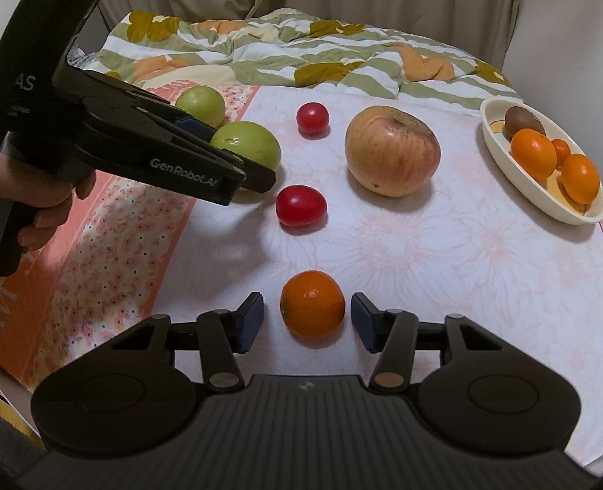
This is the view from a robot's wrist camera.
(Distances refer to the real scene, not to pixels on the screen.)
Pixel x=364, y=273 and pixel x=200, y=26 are 1.070m apart.
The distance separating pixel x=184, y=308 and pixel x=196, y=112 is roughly 0.176m.
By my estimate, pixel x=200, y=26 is 0.775m from the camera.
